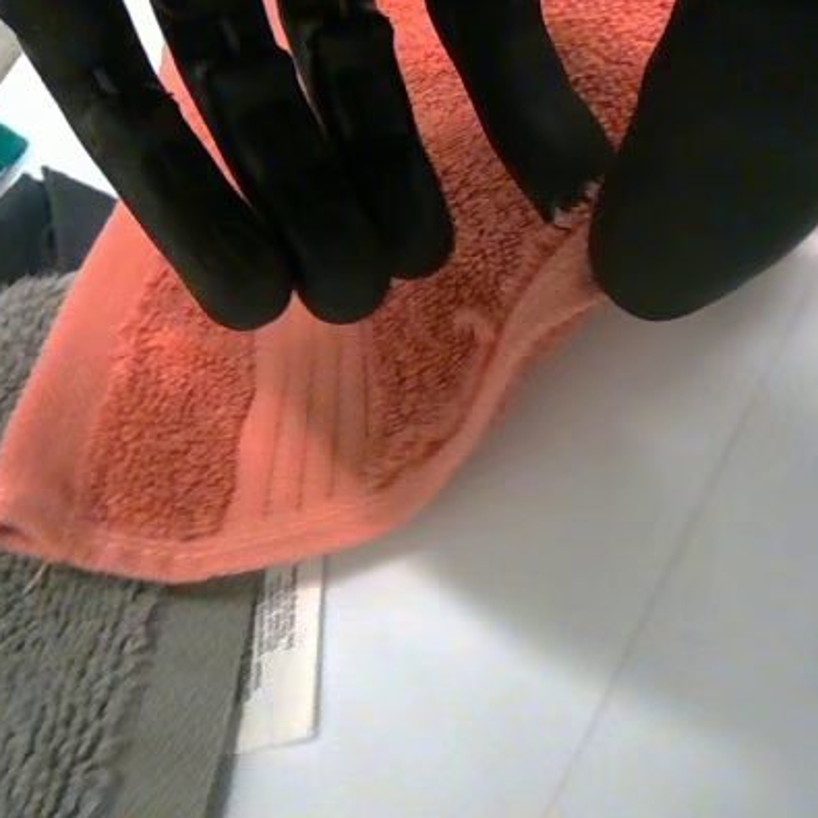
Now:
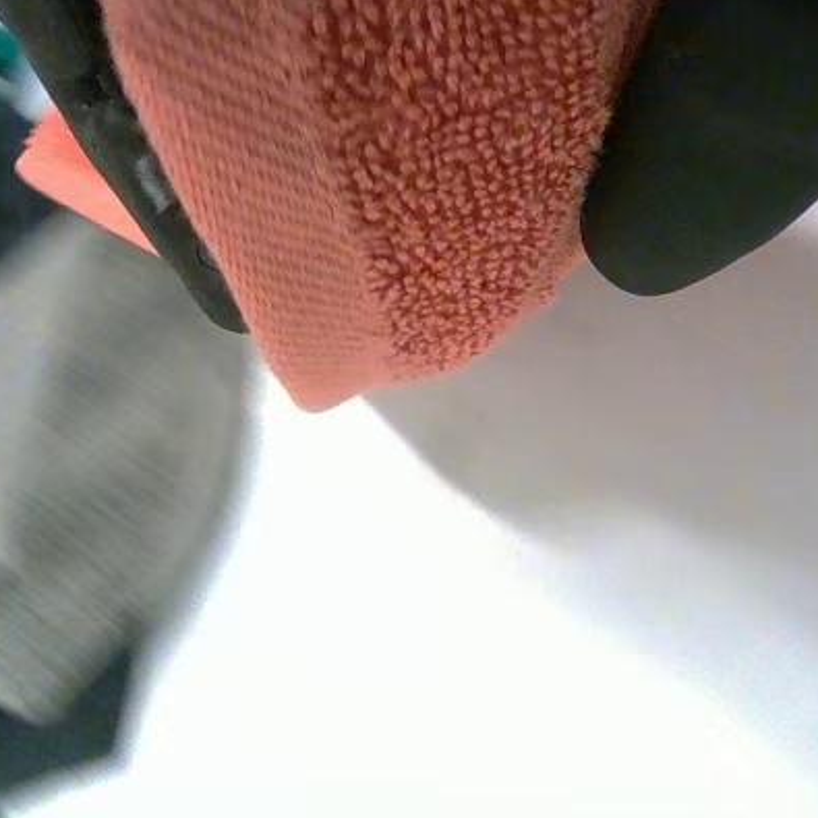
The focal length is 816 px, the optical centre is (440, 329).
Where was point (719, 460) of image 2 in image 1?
out of view
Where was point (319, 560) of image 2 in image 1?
out of view
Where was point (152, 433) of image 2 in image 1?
out of view
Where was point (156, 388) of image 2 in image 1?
[26, 672]
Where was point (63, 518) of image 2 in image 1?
out of view
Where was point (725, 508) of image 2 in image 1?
out of view
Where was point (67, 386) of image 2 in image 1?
out of view
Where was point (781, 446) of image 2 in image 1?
out of view
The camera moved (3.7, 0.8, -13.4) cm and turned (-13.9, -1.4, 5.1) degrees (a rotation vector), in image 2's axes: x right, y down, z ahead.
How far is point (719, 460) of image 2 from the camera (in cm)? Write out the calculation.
Match in image 1: out of view, so can't triangulate
Estimated depth ≈ 16.8 cm
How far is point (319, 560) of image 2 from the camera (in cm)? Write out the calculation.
Match in image 1: out of view, so can't triangulate
Estimated depth ≈ 22.5 cm
